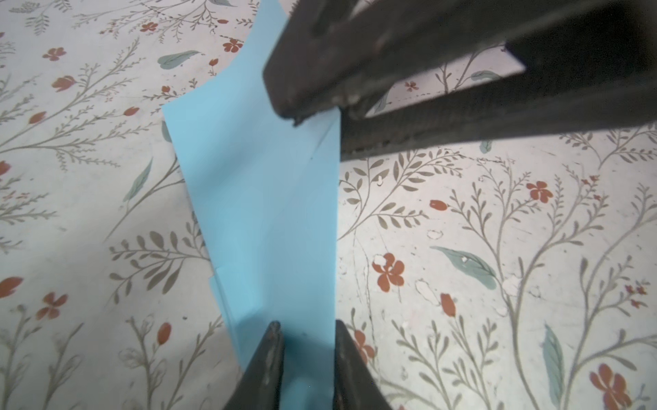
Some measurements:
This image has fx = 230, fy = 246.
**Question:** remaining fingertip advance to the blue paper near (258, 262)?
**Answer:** 2.6 cm or so.

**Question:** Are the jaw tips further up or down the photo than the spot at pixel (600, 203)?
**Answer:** The jaw tips are further down in the photo.

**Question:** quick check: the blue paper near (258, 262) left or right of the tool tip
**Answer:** Left, I think.

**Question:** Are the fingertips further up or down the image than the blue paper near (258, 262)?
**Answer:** In the image, the fingertips appear further down.

